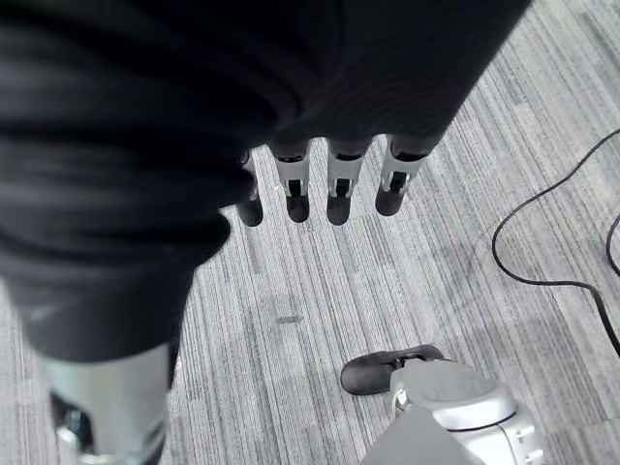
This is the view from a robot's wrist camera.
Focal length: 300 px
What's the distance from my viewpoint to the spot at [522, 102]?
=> Approx. 63.6 centimeters
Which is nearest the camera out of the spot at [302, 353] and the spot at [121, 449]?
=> The spot at [121, 449]
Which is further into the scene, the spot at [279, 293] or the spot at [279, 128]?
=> The spot at [279, 293]
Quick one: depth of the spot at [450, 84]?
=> Approx. 8.1 centimeters
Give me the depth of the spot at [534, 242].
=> Approx. 57.1 centimeters
